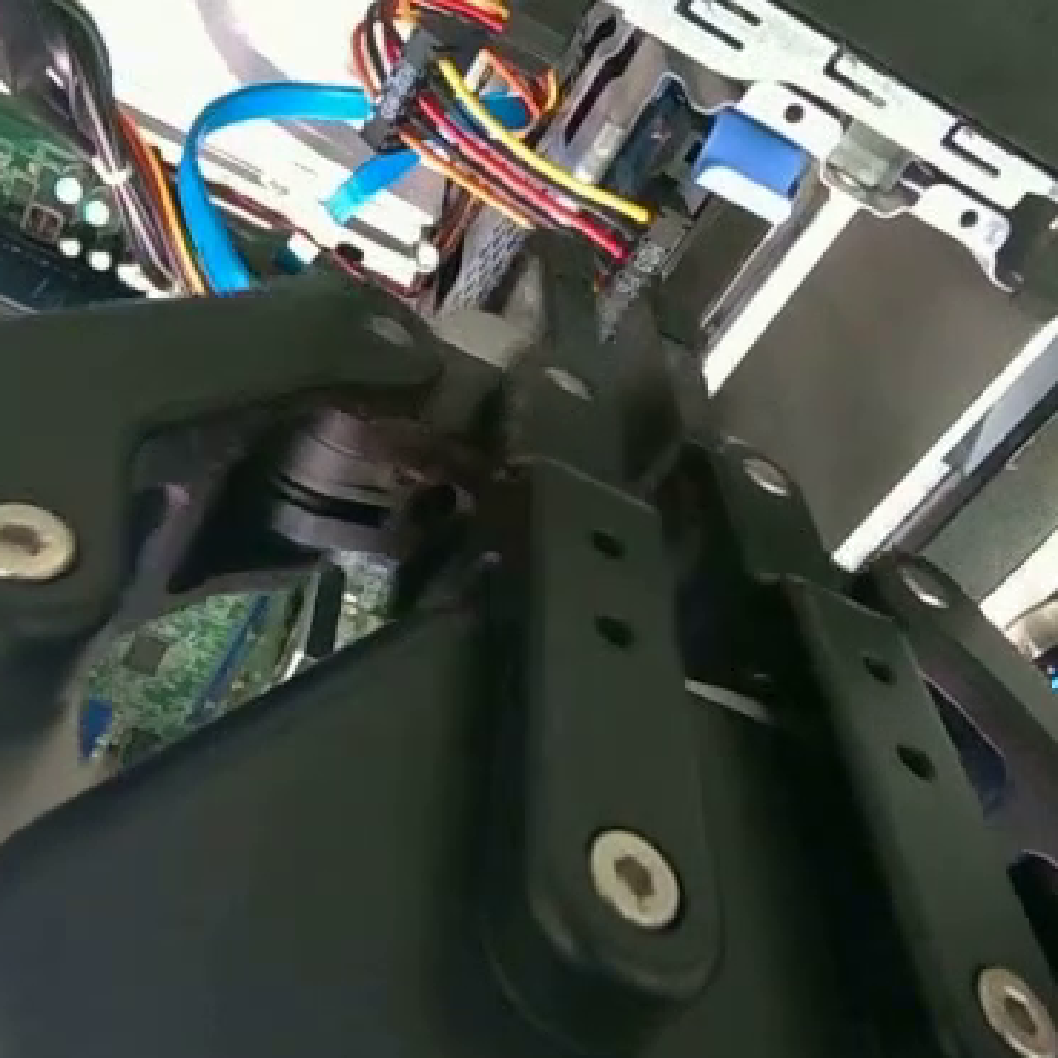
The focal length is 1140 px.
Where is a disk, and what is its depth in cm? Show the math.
Pixel: (741, 164)
Endpoints: (704, 142), (797, 187)
Span in the image = sqrt((797 - 704)**2 + (187 - 142)**2) = 103 px
Real span ~ 1.7 cm
Distance = focal length * real span / span in the image = 1140 * 1.7 / 103 = 18.8 cm
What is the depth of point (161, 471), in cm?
8.8
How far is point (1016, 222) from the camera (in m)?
0.187
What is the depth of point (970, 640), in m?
0.112
